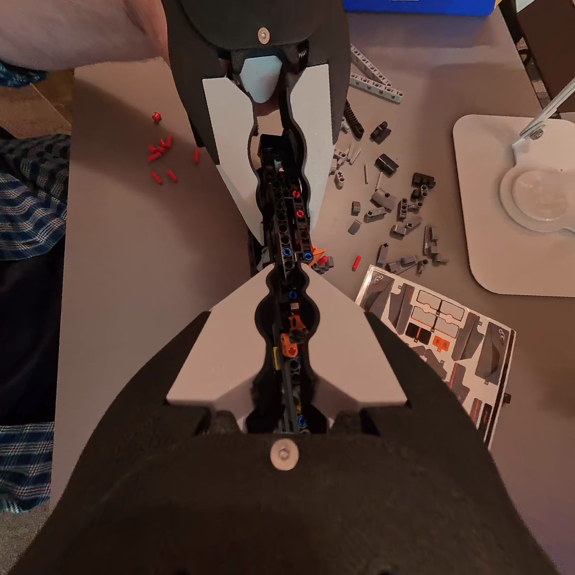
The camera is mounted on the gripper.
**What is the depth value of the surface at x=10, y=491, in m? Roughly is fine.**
0.22 m

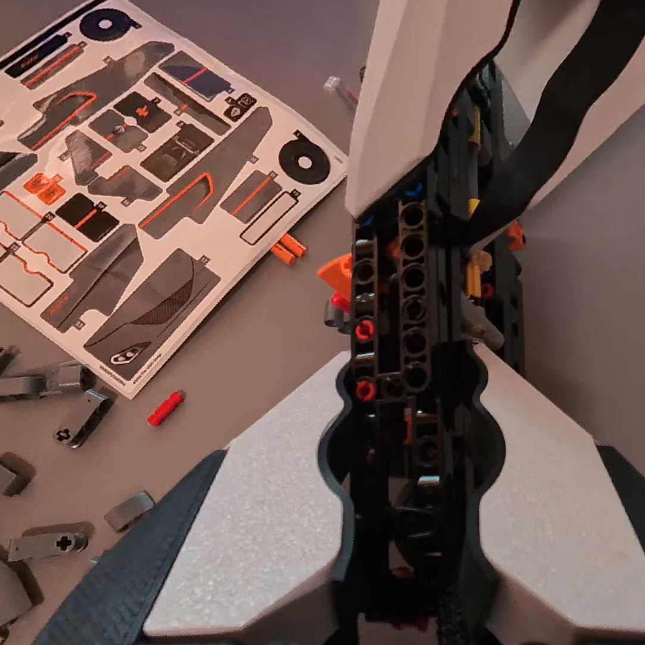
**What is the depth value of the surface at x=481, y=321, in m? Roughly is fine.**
0.15 m

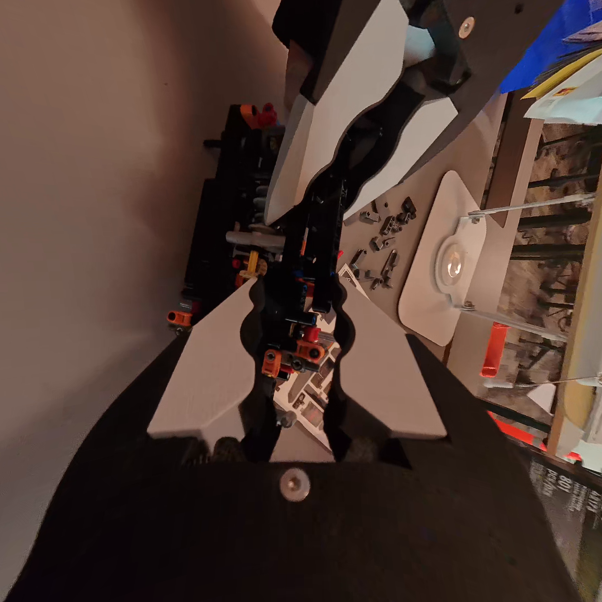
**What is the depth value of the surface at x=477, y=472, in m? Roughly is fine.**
0.06 m

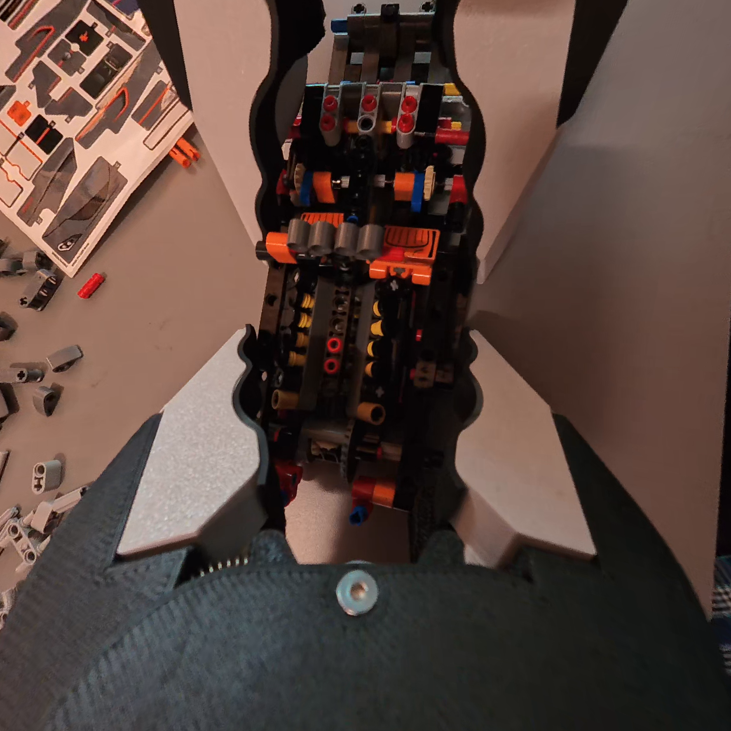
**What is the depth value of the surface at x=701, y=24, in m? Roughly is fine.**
0.15 m

